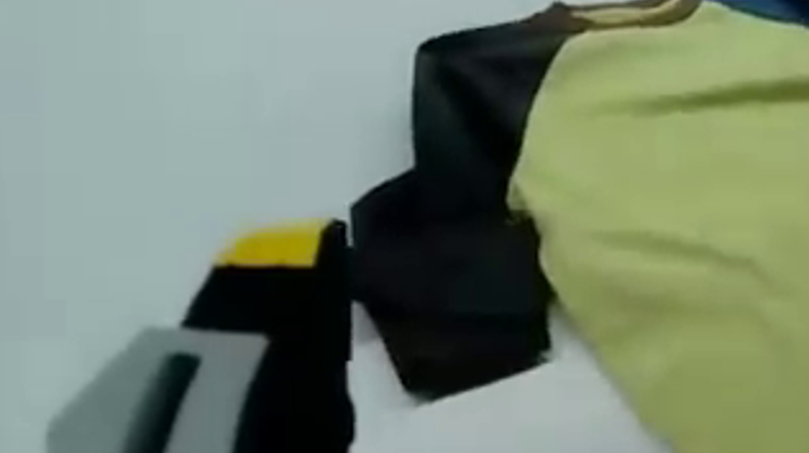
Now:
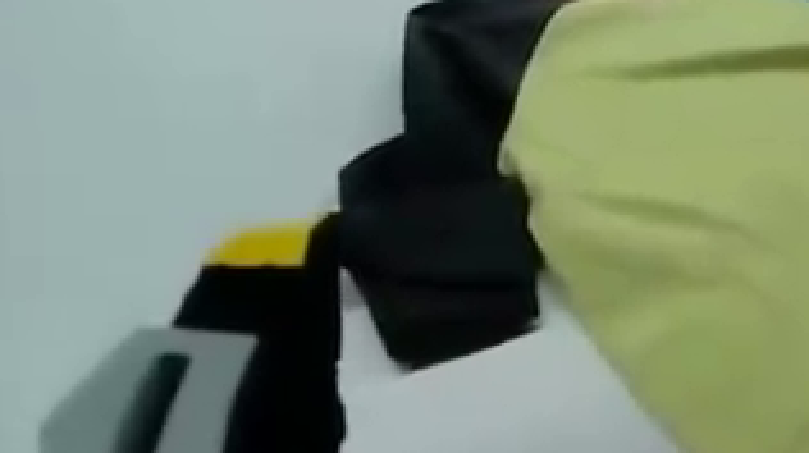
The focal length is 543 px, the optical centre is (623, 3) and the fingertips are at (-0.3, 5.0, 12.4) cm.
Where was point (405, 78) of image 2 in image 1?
[415, 113]
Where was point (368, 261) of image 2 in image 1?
[381, 296]
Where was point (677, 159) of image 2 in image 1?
[683, 195]
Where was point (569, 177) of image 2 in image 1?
[578, 214]
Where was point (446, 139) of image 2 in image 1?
[456, 175]
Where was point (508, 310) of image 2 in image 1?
[519, 345]
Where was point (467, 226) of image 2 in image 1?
[478, 264]
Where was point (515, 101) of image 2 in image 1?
[523, 137]
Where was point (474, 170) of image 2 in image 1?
[484, 207]
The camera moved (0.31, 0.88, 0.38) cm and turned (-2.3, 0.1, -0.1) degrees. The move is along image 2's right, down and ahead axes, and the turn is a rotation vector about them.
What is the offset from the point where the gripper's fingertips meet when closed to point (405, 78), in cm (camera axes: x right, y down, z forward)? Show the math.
In image 1: (415, 113)
Lens distortion: too large to triangulate
Depth ≈ 27.2 cm
Right of the camera ≈ -11.7 cm
Down from the camera ≈ 4.0 cm
Offset = (right, down, depth) - fingertips = (-11.7, 4.0, 27.2) - (-0.3, 5.0, 12.4) = (-11.4, -1.0, 14.8) cm
Between the fingers? no
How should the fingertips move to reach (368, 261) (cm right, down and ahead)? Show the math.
In image 1: (381, 296)
Lens distortion: too large to triangulate
Depth ≈ 18.7 cm
Right of the camera ≈ -10.5 cm
Down from the camera ≈ 10.6 cm
Offset = (right, down, depth) - fingertips = (-10.5, 10.6, 18.7) - (-0.3, 5.0, 12.4) = (-10.2, 5.6, 6.3) cm
Between the fingers? no
